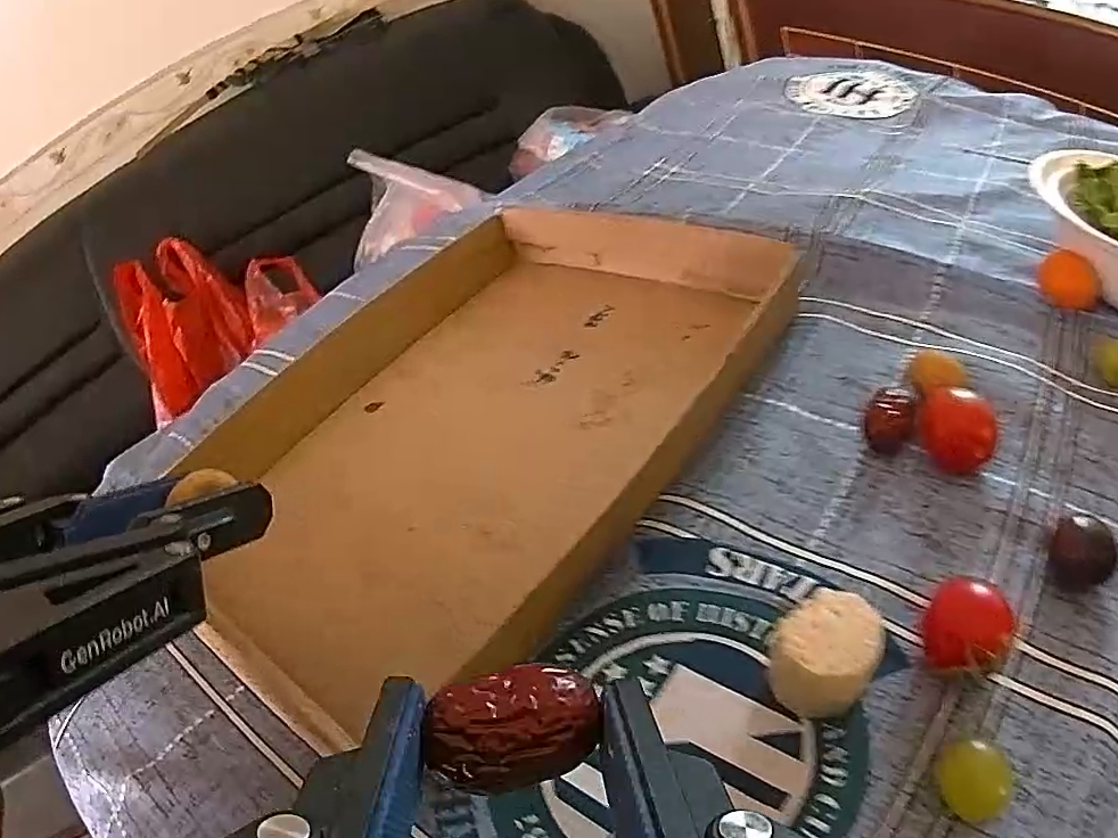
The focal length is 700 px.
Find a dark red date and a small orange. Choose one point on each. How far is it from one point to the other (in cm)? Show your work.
Dark red date: pixel (517, 728), depth ~ 11.5 cm
Small orange: pixel (1067, 276), depth ~ 25.4 cm
Offset across the image ~ 32.1 cm
Depth offset = 25.4 - 11.5 = 13.9 cm
Distance = sqrt(offset across the image**2 + depth offset**2) = sqrt(32.1**2 + 13.9**2) = 35.0 cm
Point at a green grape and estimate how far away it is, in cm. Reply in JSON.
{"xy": [972, 774], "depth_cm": 15.1}
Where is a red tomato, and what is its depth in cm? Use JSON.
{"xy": [966, 625], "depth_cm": 17.1}
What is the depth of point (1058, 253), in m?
0.258
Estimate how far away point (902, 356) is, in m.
0.284
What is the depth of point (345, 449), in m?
0.353
